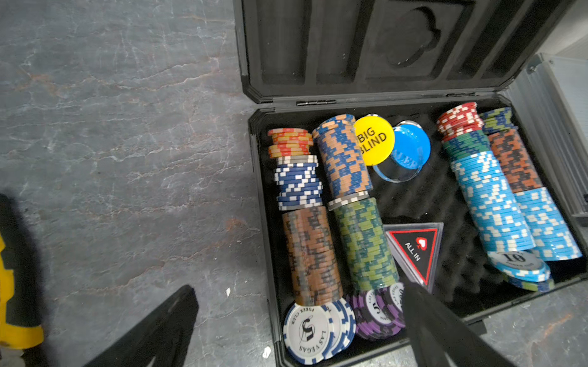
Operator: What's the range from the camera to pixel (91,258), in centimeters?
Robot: About 18.9 centimeters from the camera.
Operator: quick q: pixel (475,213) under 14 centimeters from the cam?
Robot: no
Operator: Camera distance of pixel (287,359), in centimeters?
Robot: Pixel (287,359) sits about 15.3 centimeters away.
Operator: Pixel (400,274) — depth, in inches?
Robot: Close to 7.5 inches.
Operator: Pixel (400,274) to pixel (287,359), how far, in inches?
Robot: Approximately 4.5 inches.
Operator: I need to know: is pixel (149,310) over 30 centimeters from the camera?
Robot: no
